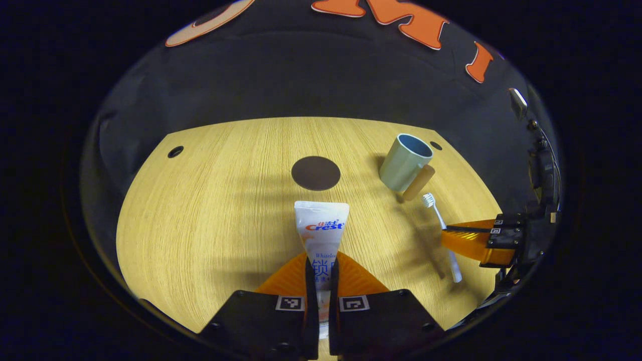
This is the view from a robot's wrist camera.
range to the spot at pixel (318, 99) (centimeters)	38.0
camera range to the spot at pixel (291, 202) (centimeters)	25.2
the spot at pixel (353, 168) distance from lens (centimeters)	32.3
